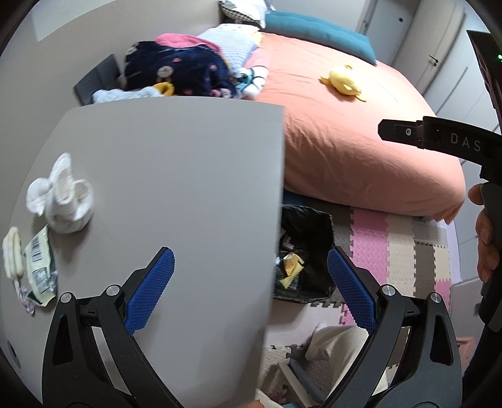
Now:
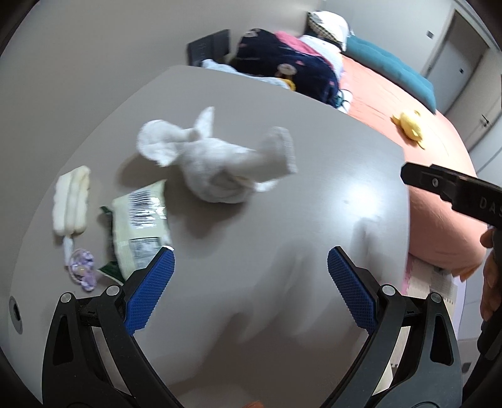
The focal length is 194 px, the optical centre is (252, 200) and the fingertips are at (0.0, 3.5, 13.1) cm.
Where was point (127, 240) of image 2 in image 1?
[31, 273]
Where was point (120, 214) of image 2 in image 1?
[27, 256]
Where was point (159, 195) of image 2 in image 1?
[44, 237]
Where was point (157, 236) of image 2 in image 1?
[45, 266]
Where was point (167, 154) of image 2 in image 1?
[41, 205]
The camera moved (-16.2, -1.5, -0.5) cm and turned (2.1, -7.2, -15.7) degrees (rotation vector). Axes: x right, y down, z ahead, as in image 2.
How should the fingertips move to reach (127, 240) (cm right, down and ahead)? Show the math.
Match in image 1: (31, 273)
Lens distortion: too large to triangulate
Estimated depth ≈ 13.1 cm
Right of the camera ≈ -10.1 cm
Down from the camera ≈ 3.3 cm
Offset = (right, down, depth) − fingertips = (-10.1, 3.3, 13.1) − (0.0, 3.5, 13.1) = (-10.1, -0.2, 0.0) cm
Between the fingers? no
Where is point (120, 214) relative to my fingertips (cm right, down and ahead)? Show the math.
Match in image 1: (27, 256)
Lens distortion: too large to triangulate
Estimated depth ≈ 14.4 cm
Right of the camera ≈ -11.8 cm
Down from the camera ≈ 1.3 cm
Offset = (right, down, depth) − fingertips = (-11.8, 1.3, 14.4) − (0.0, 3.5, 13.1) = (-11.8, -2.2, 1.3) cm
Between the fingers? no
